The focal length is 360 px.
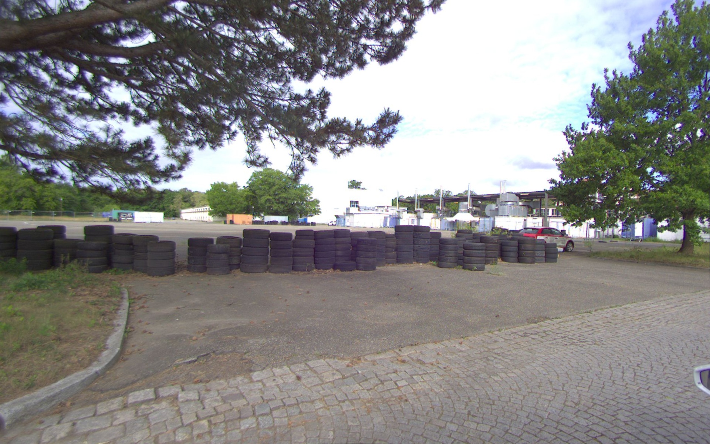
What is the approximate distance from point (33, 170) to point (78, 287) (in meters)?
4.80

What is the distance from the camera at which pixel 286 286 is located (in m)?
7.82

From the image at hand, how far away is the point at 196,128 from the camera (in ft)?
36.8

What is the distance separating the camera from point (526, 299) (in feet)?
23.6

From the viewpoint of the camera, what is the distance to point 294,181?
276 inches

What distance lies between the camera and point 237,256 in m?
10.2

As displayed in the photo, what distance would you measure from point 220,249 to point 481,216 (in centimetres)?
6213

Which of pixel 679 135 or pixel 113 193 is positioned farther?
pixel 679 135

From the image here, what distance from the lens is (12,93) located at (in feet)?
19.7

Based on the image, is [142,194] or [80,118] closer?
[80,118]

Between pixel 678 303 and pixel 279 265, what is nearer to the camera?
pixel 678 303

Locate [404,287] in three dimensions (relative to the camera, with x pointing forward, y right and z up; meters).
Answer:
(7.96, 1.02, -1.32)

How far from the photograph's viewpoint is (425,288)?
790 centimetres

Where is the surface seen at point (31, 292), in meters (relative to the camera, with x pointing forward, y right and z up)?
(5.28, -4.73, -0.94)

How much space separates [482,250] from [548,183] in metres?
11.8

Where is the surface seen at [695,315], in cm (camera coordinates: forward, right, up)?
(641, 594, -153)

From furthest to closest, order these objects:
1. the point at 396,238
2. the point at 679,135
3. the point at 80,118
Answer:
the point at 679,135 > the point at 396,238 > the point at 80,118

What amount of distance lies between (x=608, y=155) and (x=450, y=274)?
1173 centimetres

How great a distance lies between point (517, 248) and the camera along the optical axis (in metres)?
15.1

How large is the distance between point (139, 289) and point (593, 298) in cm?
896

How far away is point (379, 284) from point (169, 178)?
7469 millimetres

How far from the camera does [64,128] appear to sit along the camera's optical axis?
611 cm

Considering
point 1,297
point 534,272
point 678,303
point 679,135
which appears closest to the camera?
point 1,297
